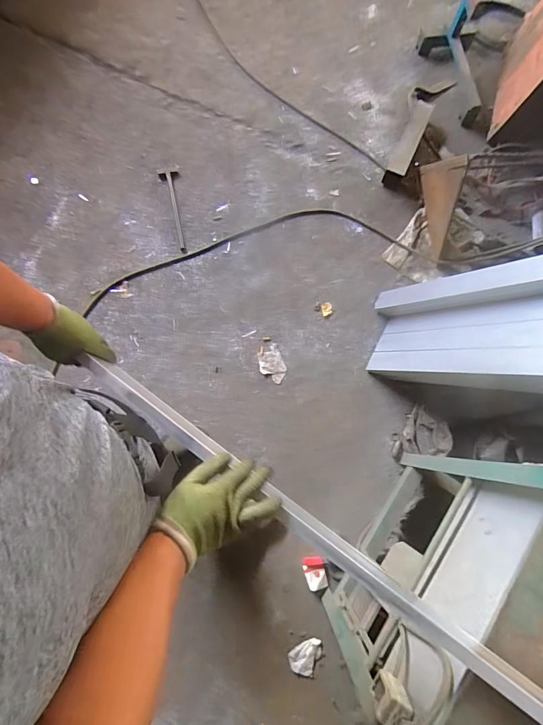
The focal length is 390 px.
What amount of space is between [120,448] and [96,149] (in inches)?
61.65

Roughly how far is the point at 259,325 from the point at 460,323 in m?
0.67

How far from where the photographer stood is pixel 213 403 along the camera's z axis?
138.8cm

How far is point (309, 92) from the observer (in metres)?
1.56

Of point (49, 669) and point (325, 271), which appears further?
point (325, 271)

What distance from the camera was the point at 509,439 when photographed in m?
1.18

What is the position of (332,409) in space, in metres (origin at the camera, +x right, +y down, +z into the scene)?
(0.216, 0.168, 1.372)

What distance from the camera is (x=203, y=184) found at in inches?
59.61

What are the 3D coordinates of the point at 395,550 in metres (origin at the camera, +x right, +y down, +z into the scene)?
(0.352, 0.533, 1.096)

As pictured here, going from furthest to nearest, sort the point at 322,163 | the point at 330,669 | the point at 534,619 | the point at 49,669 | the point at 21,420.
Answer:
the point at 322,163, the point at 330,669, the point at 534,619, the point at 21,420, the point at 49,669

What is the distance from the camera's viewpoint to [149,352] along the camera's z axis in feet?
4.65

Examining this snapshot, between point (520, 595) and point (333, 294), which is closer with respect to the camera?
point (520, 595)

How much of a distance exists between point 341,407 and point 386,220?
2.360 ft

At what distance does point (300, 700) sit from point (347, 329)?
3.945 ft

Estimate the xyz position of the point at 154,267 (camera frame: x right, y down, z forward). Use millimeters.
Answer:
(-442, -361, 1466)

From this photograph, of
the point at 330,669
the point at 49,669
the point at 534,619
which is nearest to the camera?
the point at 49,669

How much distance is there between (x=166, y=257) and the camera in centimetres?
147.3

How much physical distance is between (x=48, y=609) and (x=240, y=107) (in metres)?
1.70

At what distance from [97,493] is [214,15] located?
1939 mm

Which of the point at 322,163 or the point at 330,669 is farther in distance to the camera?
the point at 322,163

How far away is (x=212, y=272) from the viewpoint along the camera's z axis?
147.0cm

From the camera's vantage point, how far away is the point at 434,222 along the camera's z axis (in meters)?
1.38

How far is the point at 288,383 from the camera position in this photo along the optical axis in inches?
54.93
